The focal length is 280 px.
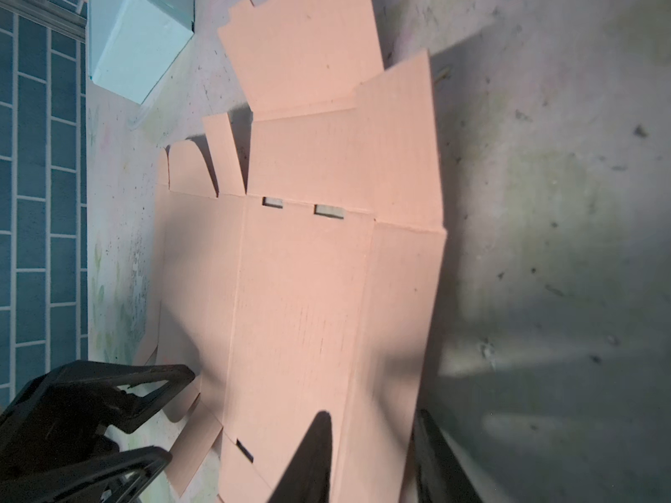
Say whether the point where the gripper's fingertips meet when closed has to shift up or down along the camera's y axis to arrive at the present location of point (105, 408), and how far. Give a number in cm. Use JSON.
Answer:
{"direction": "down", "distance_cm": 5.1}

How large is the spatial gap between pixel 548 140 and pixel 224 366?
0.202 m

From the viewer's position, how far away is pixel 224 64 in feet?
0.712

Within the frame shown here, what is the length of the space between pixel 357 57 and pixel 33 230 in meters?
0.756

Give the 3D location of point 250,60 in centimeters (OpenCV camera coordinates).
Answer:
(-4.1, -8.8, 15.0)

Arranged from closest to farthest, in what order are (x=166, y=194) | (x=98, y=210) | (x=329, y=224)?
1. (x=329, y=224)
2. (x=166, y=194)
3. (x=98, y=210)

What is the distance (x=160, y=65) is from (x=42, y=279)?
0.541 metres

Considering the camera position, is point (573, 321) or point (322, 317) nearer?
point (573, 321)

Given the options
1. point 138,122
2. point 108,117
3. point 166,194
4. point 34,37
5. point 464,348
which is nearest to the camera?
point 464,348

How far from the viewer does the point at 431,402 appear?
9.7 cm

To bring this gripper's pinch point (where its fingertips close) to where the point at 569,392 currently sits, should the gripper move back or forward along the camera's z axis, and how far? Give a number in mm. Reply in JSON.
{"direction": "back", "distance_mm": 22}

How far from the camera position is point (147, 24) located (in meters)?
0.252

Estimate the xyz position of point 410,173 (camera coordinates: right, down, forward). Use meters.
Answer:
(0.024, -0.023, 0.089)

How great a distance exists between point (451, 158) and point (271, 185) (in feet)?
0.316

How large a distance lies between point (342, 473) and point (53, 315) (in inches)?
29.14

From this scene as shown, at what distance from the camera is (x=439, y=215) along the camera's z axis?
0.085 meters

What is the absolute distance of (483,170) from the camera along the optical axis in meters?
0.088

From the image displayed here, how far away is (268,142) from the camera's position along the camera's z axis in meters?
0.160

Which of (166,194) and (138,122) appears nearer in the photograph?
(166,194)

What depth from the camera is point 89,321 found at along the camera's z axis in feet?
1.915

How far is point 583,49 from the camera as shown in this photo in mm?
71

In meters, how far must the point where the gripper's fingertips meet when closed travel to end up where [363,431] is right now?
0.012

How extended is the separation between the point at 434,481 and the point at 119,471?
18.4 cm

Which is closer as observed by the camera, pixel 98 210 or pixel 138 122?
pixel 138 122

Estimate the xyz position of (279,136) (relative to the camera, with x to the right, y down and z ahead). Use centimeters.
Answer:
(-2.7, -5.5, 15.2)

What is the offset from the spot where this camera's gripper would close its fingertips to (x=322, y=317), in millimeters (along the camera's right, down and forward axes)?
(-15, -26, 35)

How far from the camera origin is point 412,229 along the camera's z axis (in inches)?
3.62
